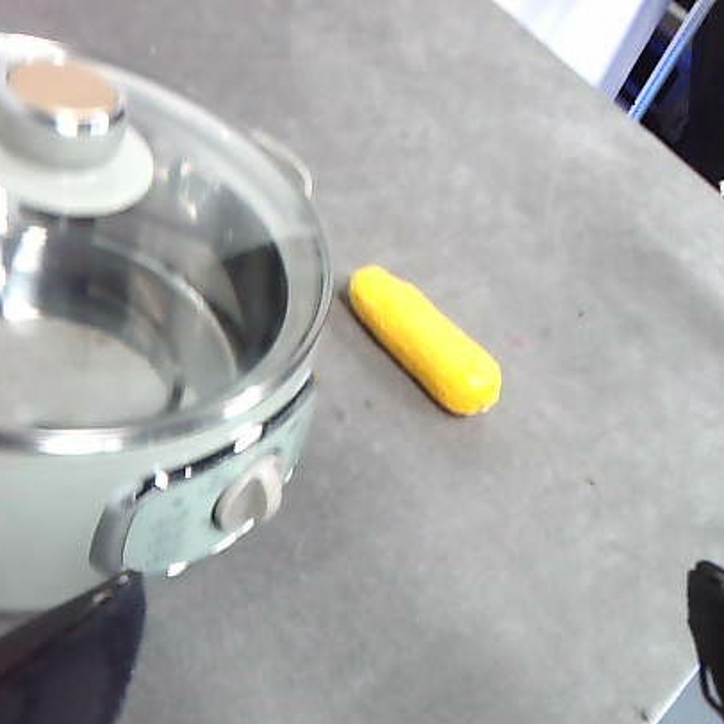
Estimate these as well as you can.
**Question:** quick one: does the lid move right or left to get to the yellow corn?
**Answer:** right

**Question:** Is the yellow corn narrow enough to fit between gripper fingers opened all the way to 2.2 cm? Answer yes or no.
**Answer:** No.

